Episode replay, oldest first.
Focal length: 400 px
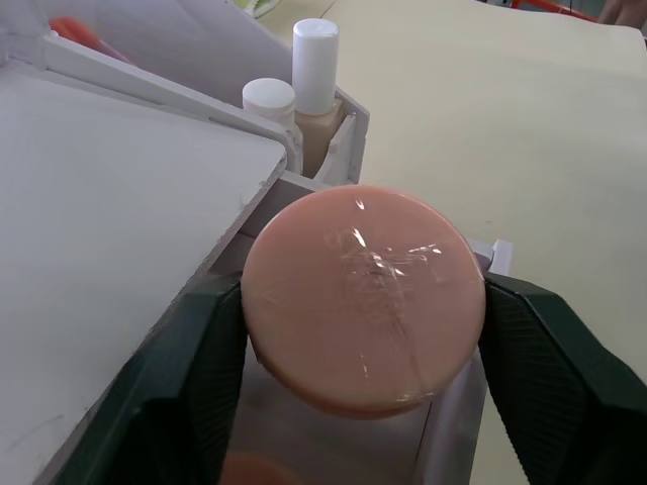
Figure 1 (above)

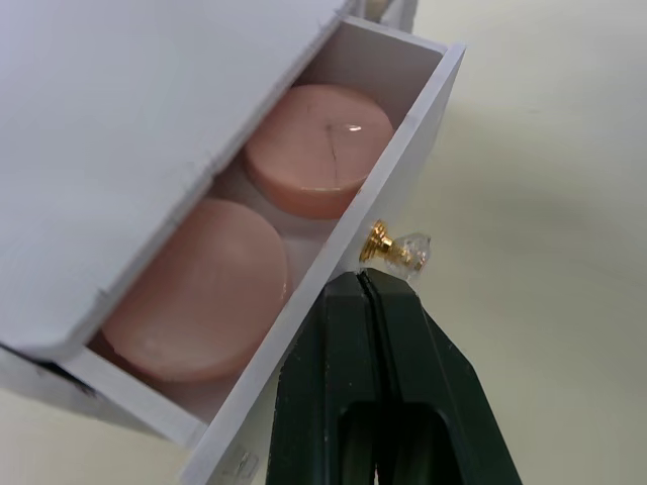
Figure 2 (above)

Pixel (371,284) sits 79 millimeters from the camera.
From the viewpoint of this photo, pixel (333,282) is 83 millimeters away.
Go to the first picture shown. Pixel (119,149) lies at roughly 129 millimeters from the camera.
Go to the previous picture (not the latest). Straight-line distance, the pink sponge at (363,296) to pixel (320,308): 10 millimeters.
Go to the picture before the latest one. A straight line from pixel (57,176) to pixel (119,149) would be 20 millimeters long.
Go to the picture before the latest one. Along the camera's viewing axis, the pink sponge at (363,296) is 87 millimeters out.
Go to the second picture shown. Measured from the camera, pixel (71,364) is 68 millimeters away.
